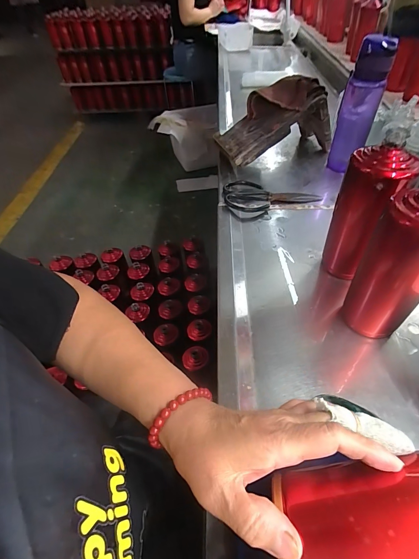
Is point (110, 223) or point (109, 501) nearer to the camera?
point (109, 501)

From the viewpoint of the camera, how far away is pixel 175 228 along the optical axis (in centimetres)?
180.1

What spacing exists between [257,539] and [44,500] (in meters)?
0.116

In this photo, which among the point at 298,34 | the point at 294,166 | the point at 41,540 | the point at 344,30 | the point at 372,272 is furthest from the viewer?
the point at 298,34

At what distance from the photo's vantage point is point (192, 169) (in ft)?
7.255

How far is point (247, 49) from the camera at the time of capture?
165.1cm

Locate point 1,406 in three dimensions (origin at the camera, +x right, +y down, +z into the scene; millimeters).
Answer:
(-113, 71, 163)

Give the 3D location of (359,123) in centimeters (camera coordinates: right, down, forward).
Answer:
(33.0, -33.2, 66.2)

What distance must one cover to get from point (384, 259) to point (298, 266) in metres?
0.183

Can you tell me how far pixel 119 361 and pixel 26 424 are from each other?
3.70 inches

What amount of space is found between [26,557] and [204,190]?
2046 mm

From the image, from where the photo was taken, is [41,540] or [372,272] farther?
[372,272]

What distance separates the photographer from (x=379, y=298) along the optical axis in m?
0.344

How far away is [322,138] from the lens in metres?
0.767

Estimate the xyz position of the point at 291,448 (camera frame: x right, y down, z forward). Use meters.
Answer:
(0.051, 0.105, 0.168)

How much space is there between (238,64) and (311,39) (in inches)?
19.46

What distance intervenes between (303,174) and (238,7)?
220.4 centimetres

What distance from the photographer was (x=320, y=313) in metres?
0.478

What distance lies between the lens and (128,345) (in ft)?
0.889

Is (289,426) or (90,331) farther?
(90,331)

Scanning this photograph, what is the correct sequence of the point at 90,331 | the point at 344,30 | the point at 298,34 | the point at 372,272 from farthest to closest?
1. the point at 298,34
2. the point at 344,30
3. the point at 372,272
4. the point at 90,331

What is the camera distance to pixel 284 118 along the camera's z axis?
69.6cm

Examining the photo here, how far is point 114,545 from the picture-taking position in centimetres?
16.3
